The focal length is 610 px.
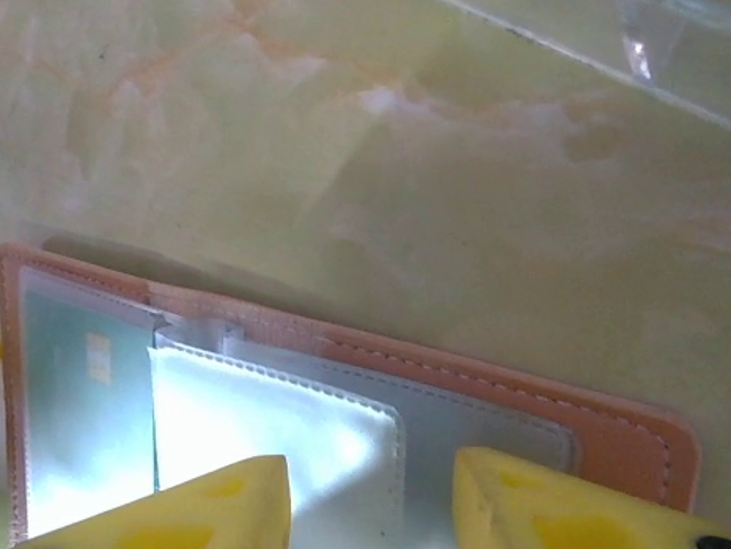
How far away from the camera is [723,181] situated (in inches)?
2.96

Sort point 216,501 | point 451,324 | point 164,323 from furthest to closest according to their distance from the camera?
point 164,323 > point 451,324 > point 216,501

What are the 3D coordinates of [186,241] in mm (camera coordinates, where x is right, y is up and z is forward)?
(-38, 7, 128)

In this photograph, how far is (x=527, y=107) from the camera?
8.7cm

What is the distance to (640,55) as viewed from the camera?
0.254ft

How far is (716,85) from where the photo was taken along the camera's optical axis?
0.074 meters

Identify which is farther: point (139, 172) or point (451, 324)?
point (139, 172)

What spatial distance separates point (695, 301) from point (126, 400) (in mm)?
115

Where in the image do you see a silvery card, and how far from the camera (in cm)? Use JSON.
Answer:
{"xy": [269, 411], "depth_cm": 11.5}

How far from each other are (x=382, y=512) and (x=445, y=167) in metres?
0.059

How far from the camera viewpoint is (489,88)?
0.292ft

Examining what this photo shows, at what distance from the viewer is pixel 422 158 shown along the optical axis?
0.096 meters

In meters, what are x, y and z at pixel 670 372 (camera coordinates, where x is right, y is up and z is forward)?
(0.041, -0.013, 0.082)

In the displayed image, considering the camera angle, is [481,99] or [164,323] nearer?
[481,99]

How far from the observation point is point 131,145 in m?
0.133

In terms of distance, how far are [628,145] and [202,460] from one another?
0.327 ft

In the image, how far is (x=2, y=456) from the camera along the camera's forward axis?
0.602ft
